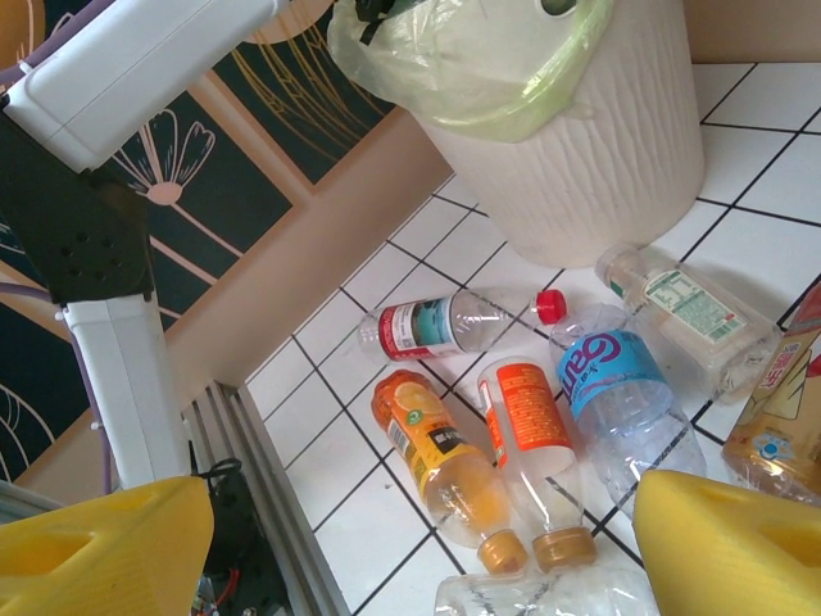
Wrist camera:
[request] Shove the orange-capped bottle @ x=463, y=493 toward the blue-labelled bottle @ x=634, y=426: does it go right or left in this picture?
1: left
2: right
[reply] 2
[request] An arrow drawn on the photo from the orange-capped bottle @ x=463, y=493 to the blue-labelled bottle @ x=634, y=426 points which way horizontally, right or left?
1: left
2: right
[reply] 2
